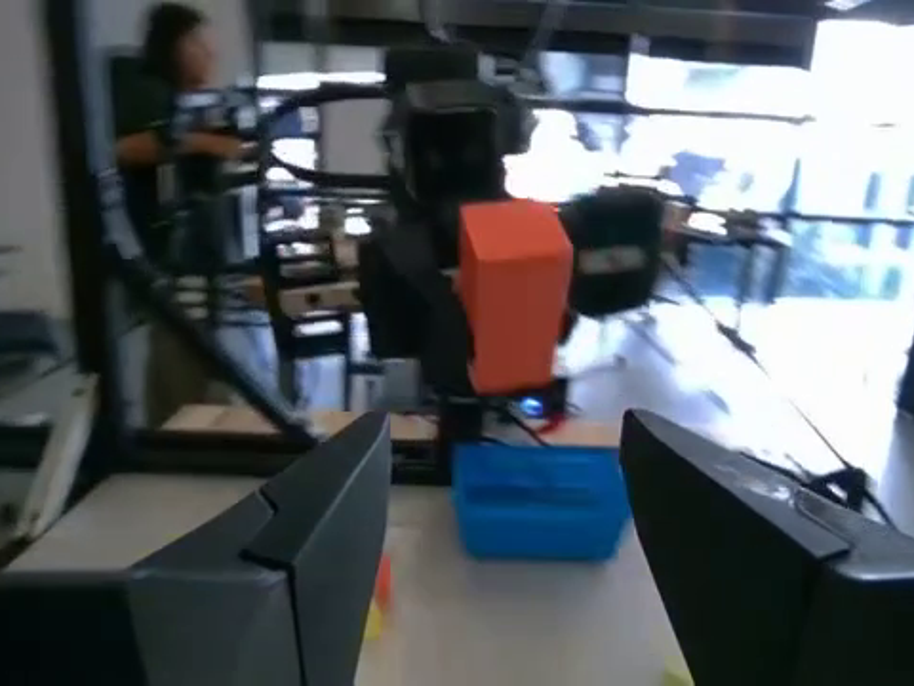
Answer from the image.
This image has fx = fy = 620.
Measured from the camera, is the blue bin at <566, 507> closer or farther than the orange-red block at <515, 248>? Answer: farther
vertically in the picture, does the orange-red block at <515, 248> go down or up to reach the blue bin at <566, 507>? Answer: down
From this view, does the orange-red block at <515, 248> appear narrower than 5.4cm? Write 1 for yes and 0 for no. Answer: 1
